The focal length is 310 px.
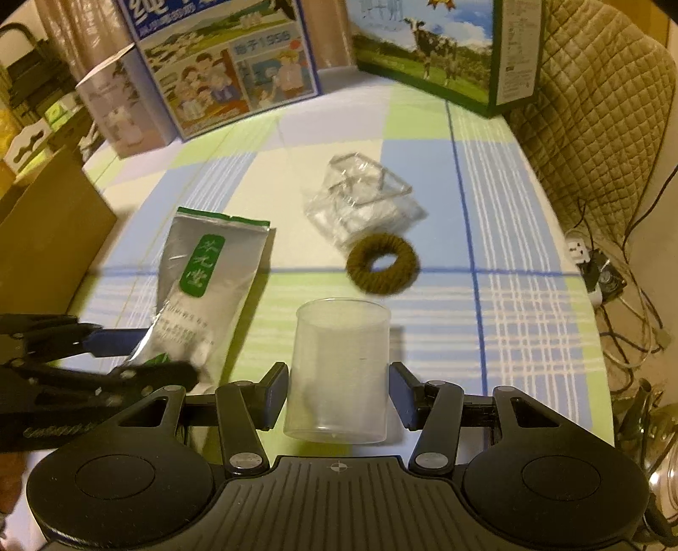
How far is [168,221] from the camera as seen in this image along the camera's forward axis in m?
0.30

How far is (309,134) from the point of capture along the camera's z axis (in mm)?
344

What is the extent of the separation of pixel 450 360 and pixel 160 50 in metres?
0.48

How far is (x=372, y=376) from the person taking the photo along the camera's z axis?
0.423ft

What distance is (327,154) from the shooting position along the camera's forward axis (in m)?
0.31

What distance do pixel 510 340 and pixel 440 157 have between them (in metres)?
0.20

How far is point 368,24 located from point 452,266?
0.41 meters

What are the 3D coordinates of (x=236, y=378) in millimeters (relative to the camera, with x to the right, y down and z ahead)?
(-68, 56, 196)

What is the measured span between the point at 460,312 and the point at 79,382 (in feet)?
0.70

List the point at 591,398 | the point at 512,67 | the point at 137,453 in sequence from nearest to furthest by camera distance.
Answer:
the point at 137,453 < the point at 591,398 < the point at 512,67

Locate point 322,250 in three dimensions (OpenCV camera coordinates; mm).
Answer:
(-13, -33, 242)

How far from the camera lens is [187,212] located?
22.1 centimetres

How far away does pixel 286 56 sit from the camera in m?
0.34

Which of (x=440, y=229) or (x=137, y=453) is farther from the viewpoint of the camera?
(x=440, y=229)

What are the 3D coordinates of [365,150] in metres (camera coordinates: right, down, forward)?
(0.027, -0.148, 0.306)

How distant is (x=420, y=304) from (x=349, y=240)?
72 mm

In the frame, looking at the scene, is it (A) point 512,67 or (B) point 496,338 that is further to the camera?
(A) point 512,67

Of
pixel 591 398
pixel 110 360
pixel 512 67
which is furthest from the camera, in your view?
pixel 512 67

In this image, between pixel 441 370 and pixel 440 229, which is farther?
pixel 440 229

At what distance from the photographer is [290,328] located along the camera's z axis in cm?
21.0

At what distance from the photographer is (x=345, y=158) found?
253 mm

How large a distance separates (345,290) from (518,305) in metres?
0.12

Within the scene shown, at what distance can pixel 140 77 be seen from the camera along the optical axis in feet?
1.03
